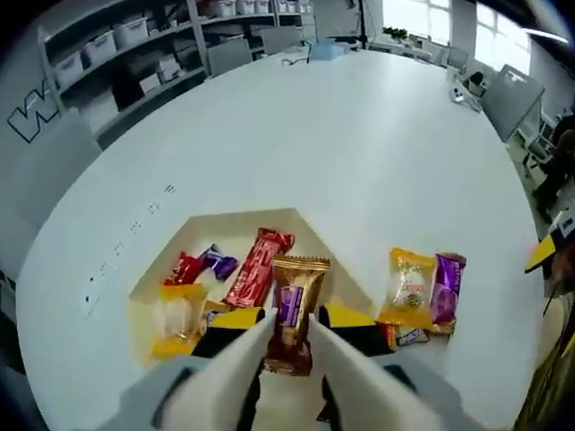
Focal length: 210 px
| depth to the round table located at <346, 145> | 0.303 metres |
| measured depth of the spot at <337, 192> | 0.244 metres |
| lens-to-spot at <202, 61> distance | 1.518 metres |
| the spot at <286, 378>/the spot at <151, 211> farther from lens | The spot at <151, 211> |
